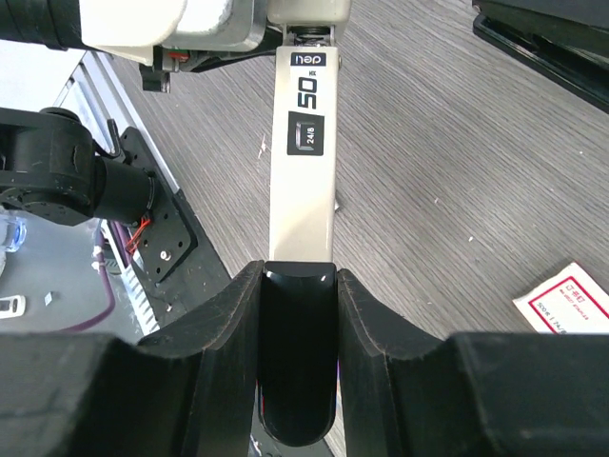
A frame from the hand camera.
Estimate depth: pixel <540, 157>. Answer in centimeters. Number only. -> 22.6
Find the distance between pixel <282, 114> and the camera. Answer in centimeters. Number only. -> 13.3
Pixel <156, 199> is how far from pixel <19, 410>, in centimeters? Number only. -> 40.0
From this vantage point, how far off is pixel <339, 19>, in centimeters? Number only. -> 13.3
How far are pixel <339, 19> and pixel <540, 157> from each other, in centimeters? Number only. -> 16.4
